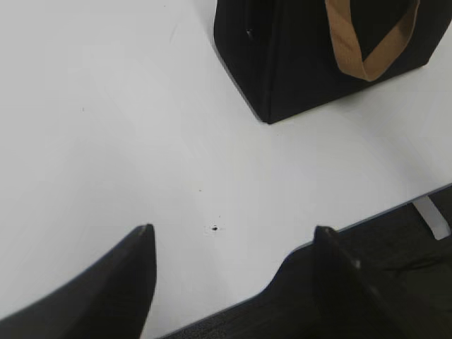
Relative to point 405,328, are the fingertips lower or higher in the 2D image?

higher

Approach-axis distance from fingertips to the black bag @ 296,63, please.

10.7 inches

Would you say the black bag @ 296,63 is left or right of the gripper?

right

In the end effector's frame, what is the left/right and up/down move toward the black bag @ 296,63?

right: 2.7 inches, up: 1.6 inches

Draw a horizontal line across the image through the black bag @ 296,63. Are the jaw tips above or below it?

below

